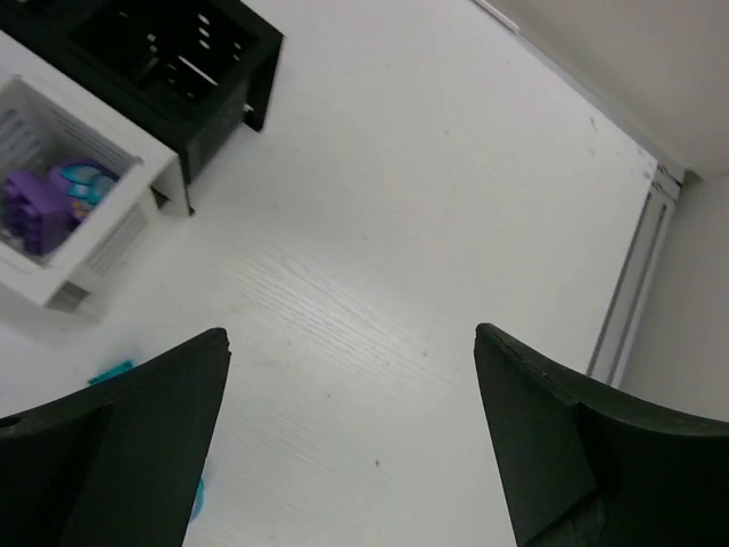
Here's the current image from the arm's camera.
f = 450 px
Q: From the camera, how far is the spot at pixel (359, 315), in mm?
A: 412 millimeters
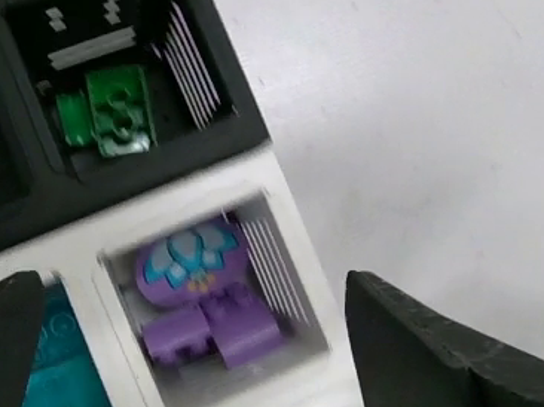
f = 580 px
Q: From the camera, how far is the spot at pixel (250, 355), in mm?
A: 283 millimeters
